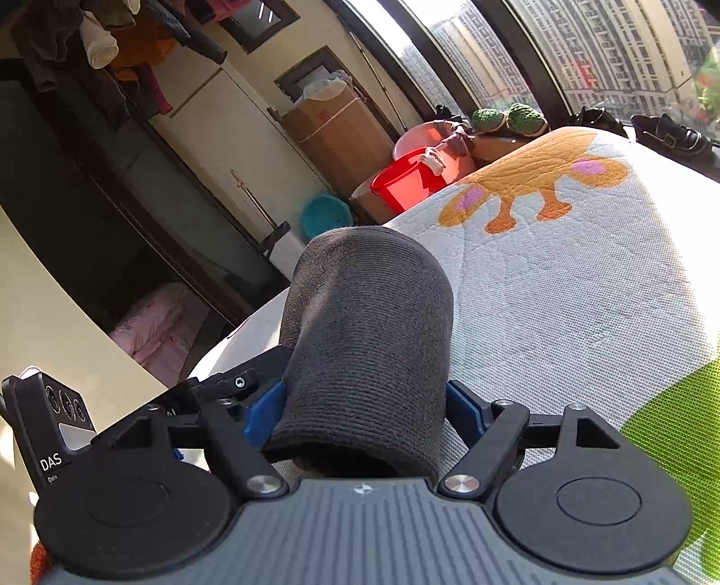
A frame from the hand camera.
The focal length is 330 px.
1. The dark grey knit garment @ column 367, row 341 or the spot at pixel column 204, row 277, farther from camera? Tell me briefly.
I think the spot at pixel column 204, row 277.
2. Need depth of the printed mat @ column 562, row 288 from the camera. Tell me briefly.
I'd say 6.8in.
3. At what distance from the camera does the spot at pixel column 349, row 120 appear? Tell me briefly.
About 70.7in.
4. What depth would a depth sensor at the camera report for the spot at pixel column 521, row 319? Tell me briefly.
Maybe 7.0in.
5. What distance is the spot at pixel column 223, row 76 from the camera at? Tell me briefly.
Approximately 69.5in.
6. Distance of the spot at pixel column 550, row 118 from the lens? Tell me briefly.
36.3in from the camera.
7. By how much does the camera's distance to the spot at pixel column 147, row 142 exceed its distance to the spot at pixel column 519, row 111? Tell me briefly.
That's about 26.1in.
